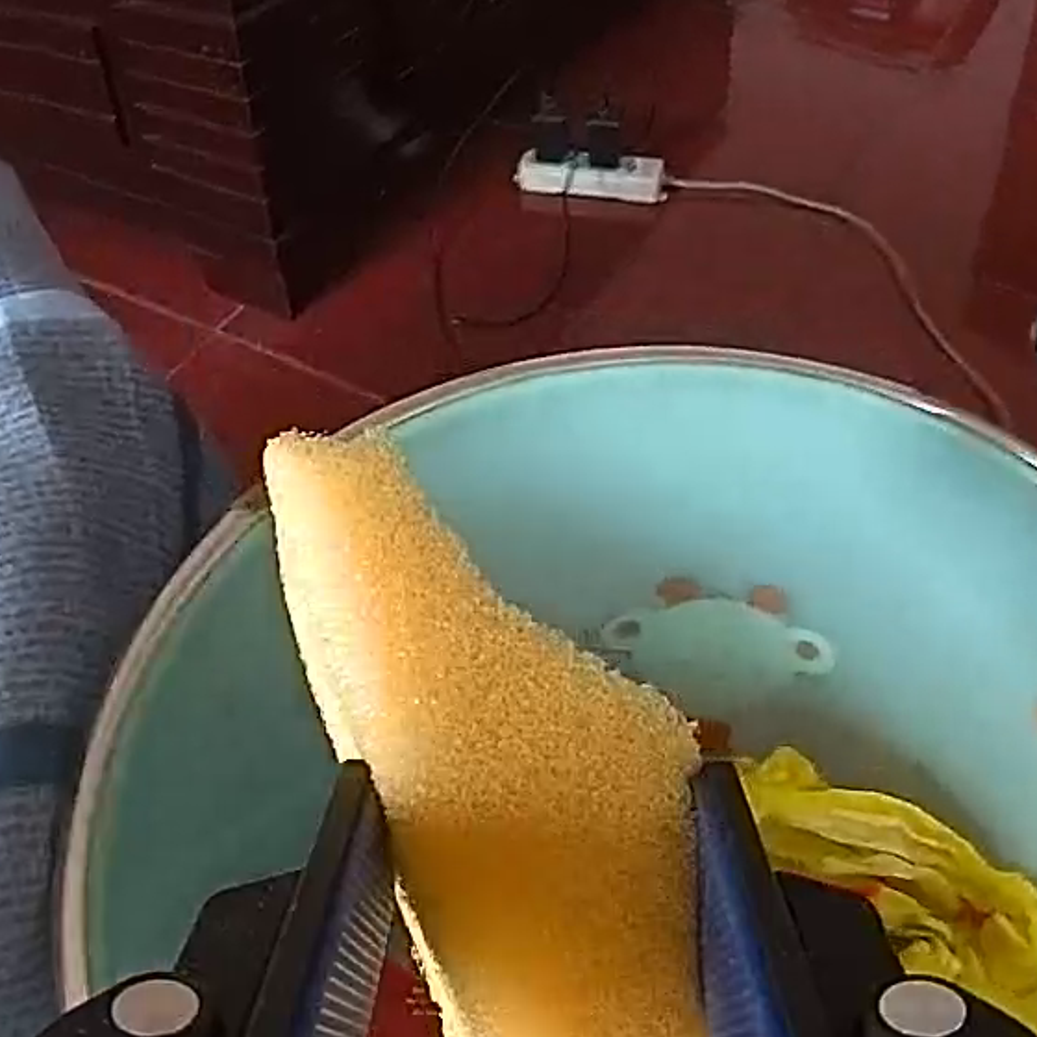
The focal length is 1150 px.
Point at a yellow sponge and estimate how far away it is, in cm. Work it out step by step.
Position in the image: (526, 771)
Edge pixels: (394, 852), (690, 735)
Span in pixels = √((690 − 394)² + (852 − 735)²) = 318 px
True span ≈ 3.3 cm
Distance = focal length × true span / span in pixels = 1150 × 3.3 / 318 = 11.9 cm
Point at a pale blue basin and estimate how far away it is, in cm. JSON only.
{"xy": [949, 628], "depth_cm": 25.5}
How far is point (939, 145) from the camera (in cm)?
141.0
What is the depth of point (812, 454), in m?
0.246
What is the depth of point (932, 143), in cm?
141.0
